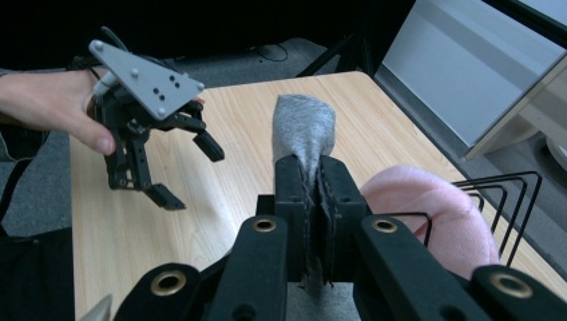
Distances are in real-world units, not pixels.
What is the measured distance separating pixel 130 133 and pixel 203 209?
0.496 feet

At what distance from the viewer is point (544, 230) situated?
4.095ft

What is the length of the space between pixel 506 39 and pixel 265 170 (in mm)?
1296

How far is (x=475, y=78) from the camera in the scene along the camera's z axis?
1.32 m

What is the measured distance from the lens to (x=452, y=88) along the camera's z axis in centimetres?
143.3

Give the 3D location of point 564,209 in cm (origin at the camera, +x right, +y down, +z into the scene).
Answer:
(131.7, 23.0, 135.1)

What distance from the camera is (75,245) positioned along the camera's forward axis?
33.0cm

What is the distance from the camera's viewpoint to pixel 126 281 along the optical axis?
0.32 meters

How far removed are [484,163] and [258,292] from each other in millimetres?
1743

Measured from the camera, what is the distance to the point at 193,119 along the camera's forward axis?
1.074ft

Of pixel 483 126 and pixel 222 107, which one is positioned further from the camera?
pixel 483 126

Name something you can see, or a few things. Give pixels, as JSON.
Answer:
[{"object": "pink cloth", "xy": [459, 234]}]

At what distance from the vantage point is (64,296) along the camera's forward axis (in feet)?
1.26

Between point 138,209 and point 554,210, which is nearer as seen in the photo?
point 138,209

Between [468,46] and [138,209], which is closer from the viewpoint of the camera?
[138,209]

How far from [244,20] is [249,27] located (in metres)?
0.05

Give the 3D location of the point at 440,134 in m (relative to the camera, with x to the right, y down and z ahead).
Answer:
(0.834, -0.137, 1.532)

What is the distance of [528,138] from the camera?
1673 millimetres
